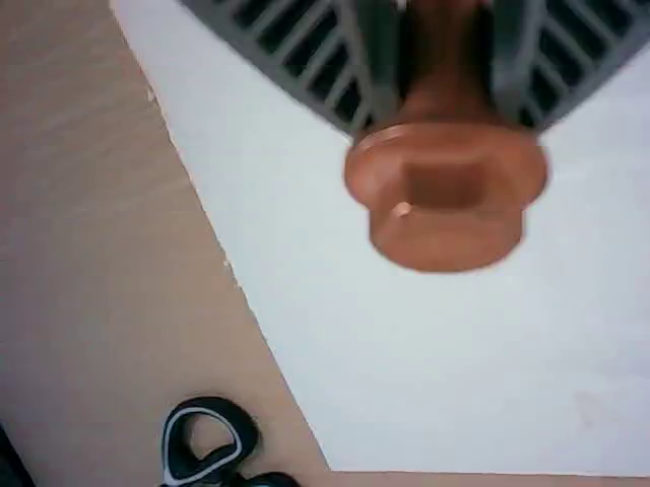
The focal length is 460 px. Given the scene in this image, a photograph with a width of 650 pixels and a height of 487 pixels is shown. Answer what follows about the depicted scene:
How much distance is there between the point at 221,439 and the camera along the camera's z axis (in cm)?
23.7

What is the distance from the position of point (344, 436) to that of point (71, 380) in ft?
0.49

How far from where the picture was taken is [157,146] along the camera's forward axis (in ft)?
0.89

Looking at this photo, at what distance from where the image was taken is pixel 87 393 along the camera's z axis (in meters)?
0.22

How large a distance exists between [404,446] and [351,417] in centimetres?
3.6

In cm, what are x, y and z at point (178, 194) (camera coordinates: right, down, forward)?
(-8.8, -3.0, 27.5)

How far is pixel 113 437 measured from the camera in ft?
0.74

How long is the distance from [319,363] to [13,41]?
259 mm

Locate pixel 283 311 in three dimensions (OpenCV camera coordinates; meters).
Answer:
(-0.024, 0.040, 0.267)

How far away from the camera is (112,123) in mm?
271

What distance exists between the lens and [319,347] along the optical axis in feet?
0.88

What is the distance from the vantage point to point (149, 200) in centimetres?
27.1

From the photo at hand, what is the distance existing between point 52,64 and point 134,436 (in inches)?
8.34

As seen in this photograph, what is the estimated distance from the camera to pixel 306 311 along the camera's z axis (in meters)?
0.27

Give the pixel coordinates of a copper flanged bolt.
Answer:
(444,198)
